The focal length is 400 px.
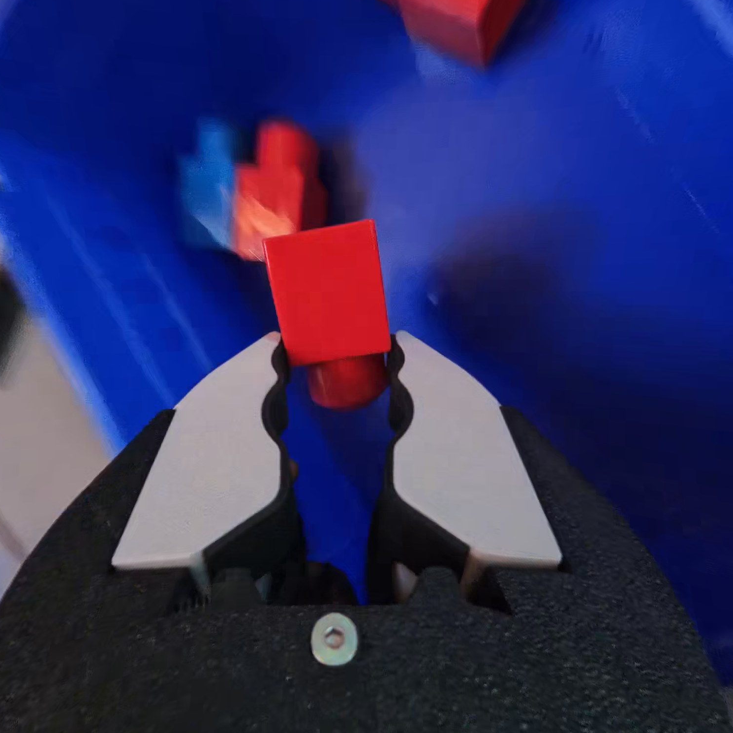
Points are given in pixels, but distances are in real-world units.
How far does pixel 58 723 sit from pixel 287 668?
25 mm

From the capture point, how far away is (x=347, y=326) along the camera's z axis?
11.6cm

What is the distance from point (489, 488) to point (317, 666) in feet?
0.139

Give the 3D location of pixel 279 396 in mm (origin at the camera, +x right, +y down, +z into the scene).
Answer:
(-23, 8, 100)

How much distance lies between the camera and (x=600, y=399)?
0.560 ft

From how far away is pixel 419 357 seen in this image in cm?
11.2

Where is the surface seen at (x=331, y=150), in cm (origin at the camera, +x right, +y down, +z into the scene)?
(-1.8, -10.5, 19.0)

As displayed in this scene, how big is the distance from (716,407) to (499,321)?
0.083m

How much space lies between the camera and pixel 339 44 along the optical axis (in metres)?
0.181

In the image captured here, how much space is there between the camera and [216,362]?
179 millimetres

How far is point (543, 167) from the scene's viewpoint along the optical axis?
16.5 cm

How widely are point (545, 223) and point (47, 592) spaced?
0.618 feet

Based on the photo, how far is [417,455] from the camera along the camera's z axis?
0.082 meters

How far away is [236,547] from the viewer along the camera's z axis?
0.214ft

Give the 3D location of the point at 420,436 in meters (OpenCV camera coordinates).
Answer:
(0.011, 0.015, 0.086)

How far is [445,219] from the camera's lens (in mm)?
180
